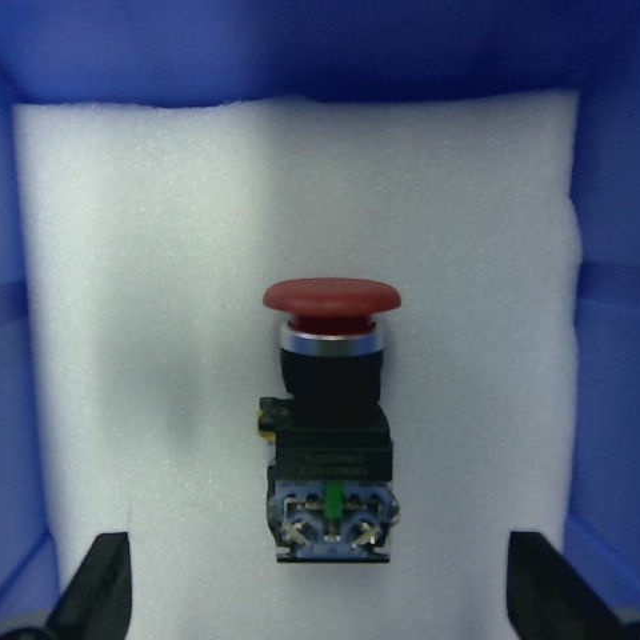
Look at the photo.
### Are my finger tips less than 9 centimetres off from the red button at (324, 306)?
yes

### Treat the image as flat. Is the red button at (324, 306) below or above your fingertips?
above

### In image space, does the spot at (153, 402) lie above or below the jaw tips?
above

